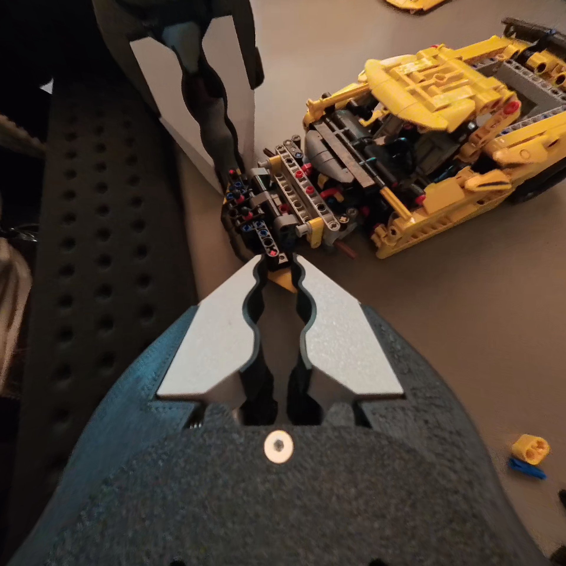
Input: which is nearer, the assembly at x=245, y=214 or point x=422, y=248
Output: Between the assembly at x=245, y=214 and point x=422, y=248, the one more in the foreground is the assembly at x=245, y=214.
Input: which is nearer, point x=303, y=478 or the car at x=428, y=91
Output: Between point x=303, y=478 and the car at x=428, y=91, the one more in the foreground is point x=303, y=478.
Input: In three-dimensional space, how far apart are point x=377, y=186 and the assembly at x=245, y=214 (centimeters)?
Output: The assembly at x=245, y=214 lies at a distance from point x=377, y=186 of about 8.0 centimeters.
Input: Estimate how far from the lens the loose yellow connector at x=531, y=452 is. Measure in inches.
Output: The estimated depth of the loose yellow connector at x=531, y=452 from the camera is 4.9 inches.
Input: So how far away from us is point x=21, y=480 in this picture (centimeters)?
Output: From the viewpoint of this photo, point x=21, y=480 is 11.5 centimeters away.
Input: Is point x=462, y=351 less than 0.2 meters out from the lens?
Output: yep
